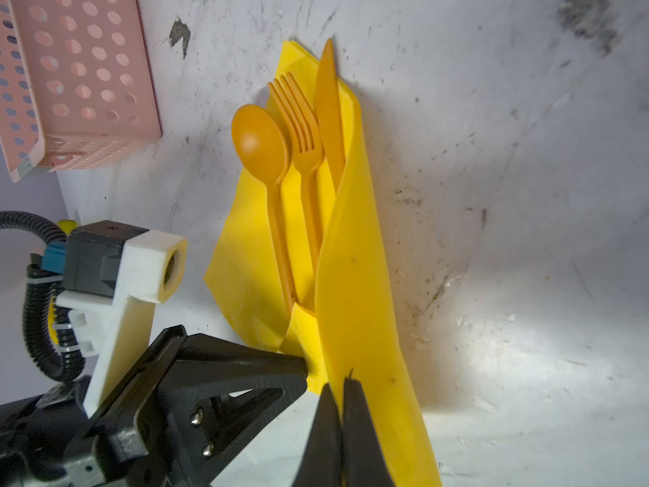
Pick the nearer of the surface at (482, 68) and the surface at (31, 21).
surface at (482, 68)

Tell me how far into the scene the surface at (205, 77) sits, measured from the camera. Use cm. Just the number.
21.2

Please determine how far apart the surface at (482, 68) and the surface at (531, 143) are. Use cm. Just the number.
3.3

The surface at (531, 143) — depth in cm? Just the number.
9.9

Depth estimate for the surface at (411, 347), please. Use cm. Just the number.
14.7

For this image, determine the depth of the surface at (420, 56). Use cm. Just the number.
11.7

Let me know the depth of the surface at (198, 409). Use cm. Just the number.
16.5

